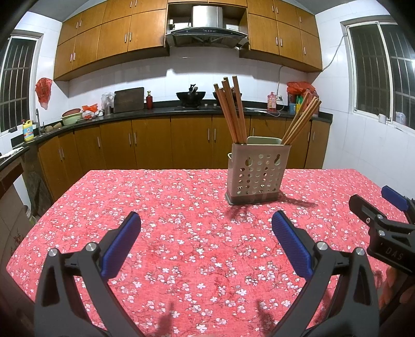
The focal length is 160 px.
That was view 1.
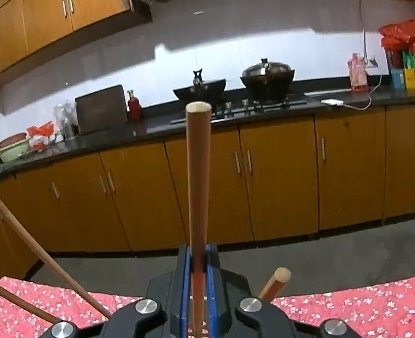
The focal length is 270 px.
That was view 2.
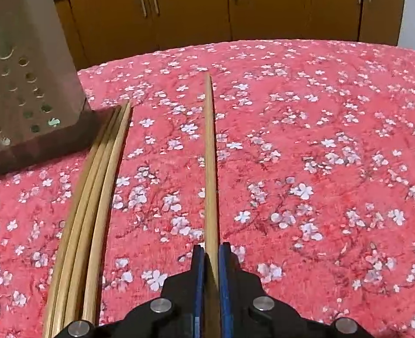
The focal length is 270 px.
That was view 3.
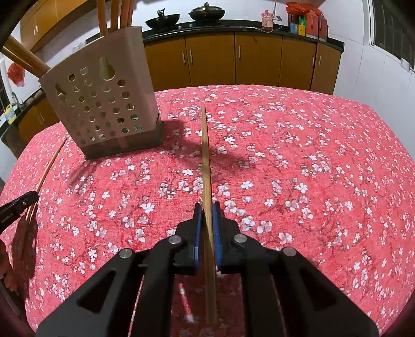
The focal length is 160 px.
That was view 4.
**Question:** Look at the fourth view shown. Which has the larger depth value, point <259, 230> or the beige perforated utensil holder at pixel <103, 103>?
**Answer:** beige perforated utensil holder at pixel <103, 103>

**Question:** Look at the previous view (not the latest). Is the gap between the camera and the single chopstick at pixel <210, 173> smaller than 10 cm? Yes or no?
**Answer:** No

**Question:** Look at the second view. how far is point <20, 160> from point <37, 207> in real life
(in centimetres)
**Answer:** 38.1

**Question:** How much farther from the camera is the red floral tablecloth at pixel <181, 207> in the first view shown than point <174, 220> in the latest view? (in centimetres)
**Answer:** 21.9

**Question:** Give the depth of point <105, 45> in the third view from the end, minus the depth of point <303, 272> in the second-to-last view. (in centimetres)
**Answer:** 167.6

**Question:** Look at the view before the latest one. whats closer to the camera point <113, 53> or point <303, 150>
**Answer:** point <303, 150>

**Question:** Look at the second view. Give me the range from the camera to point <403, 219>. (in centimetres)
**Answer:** 141.3

